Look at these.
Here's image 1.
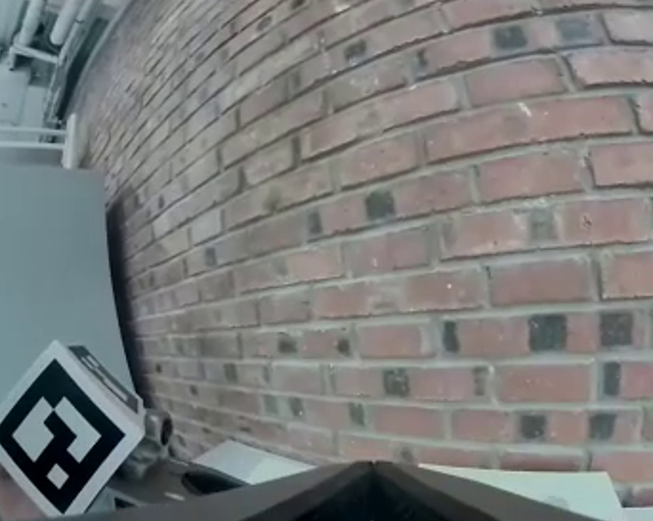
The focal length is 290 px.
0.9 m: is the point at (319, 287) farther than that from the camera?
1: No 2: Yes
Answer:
1
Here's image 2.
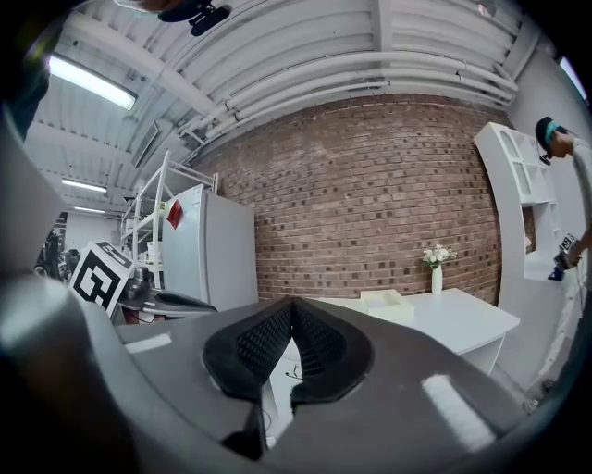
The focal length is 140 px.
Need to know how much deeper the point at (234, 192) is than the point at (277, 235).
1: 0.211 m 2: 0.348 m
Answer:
1
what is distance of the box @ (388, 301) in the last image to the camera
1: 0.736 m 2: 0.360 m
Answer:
1
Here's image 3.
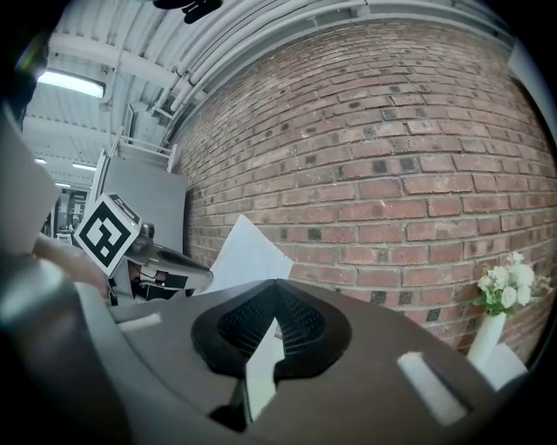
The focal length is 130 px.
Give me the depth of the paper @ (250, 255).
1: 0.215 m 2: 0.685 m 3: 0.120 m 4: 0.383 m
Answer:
1
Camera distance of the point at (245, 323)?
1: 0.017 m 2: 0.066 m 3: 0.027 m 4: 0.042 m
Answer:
2
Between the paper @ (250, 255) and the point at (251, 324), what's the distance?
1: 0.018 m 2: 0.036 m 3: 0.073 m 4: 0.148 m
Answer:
4
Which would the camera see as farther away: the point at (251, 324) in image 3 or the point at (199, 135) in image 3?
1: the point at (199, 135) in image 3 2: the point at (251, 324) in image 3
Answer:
1
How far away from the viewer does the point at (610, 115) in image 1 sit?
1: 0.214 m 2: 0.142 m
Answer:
1
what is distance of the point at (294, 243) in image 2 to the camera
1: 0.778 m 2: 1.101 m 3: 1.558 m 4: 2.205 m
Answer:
2
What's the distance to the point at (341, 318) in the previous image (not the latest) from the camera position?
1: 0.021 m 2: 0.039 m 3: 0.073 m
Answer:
3
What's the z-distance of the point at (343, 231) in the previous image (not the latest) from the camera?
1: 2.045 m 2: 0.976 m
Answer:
2
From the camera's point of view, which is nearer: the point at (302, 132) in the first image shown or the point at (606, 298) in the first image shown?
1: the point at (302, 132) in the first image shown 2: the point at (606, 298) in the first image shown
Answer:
2
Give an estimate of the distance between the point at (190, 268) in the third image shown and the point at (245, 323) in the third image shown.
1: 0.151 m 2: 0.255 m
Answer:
1
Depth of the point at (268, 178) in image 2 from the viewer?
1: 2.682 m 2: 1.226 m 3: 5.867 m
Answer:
2
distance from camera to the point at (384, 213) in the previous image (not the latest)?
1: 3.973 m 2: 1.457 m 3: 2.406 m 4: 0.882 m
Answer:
4
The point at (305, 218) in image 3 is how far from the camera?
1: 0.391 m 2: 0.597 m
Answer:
1
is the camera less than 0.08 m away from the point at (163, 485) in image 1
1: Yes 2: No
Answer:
2
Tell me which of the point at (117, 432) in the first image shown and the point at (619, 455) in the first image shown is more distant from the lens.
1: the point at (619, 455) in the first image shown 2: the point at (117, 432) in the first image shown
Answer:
1
